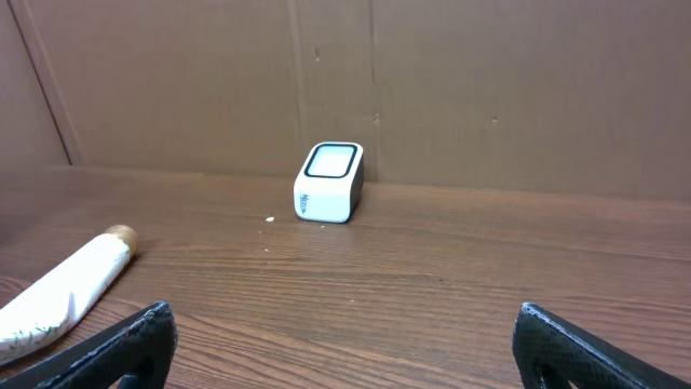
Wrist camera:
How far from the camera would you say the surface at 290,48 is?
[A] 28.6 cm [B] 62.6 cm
B

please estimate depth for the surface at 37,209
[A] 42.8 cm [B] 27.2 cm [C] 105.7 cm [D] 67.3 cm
D

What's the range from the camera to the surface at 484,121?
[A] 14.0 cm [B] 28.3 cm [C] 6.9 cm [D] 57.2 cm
D

